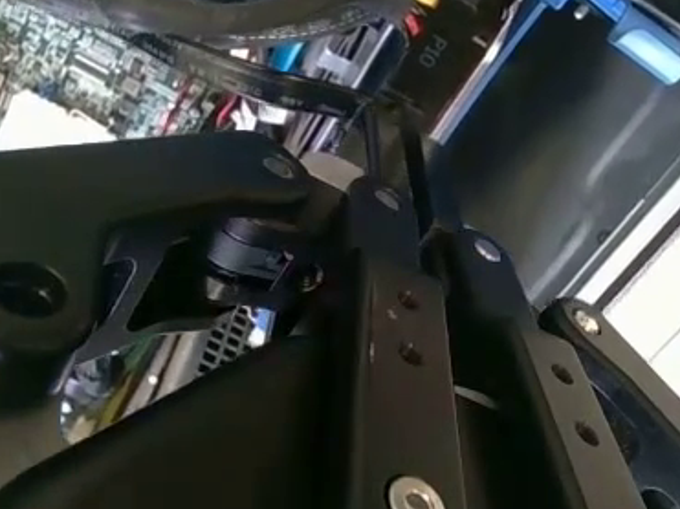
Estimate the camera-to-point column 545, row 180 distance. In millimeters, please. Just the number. 218
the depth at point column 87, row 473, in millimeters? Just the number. 65
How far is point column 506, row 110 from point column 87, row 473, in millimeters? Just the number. 238
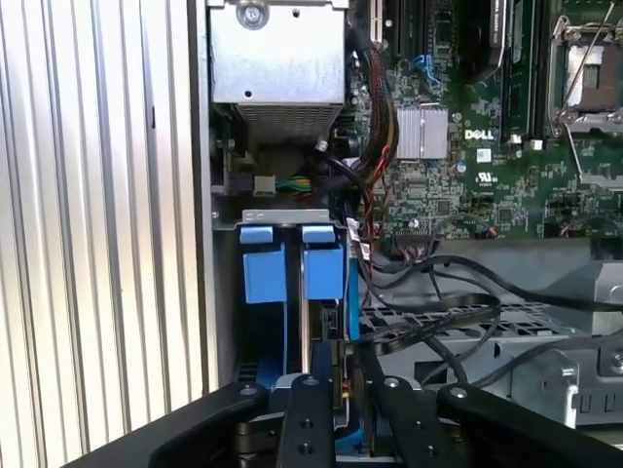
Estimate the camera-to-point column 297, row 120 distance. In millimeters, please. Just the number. 220
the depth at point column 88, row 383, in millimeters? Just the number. 351
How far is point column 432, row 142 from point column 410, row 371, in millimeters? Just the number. 187
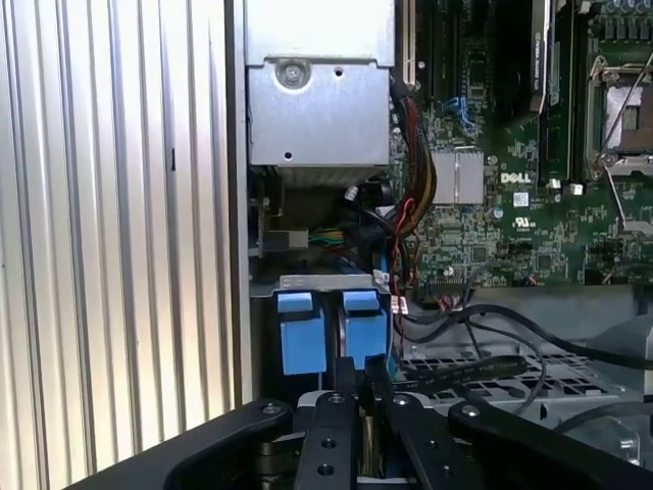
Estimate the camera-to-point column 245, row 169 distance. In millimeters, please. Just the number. 174
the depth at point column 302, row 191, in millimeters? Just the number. 317
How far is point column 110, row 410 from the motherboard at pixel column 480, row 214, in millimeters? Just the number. 353
